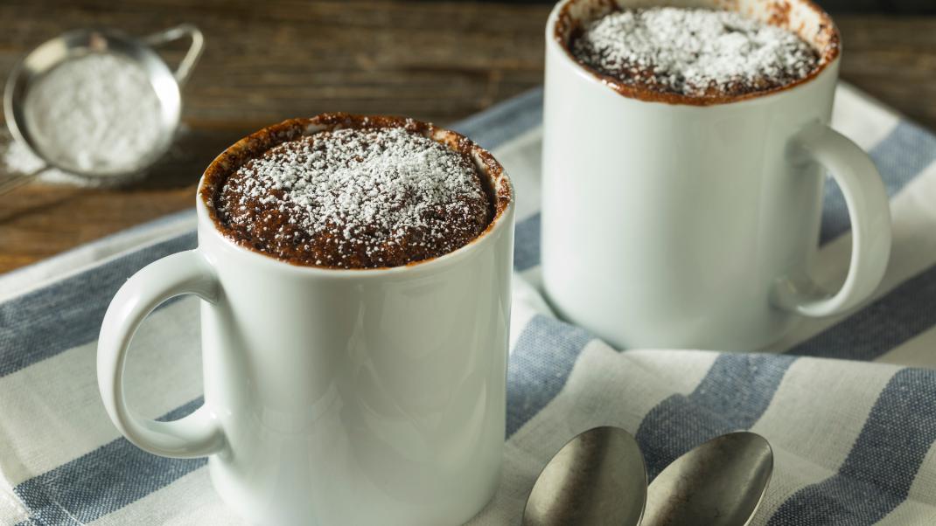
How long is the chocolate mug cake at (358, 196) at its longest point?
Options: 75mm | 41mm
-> 75mm
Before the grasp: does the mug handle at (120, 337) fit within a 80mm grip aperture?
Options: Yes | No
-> Yes
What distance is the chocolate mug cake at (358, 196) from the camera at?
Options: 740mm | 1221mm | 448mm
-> 448mm
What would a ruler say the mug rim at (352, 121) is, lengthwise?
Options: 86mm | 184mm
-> 86mm
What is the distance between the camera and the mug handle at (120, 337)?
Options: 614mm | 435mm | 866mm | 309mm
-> 435mm
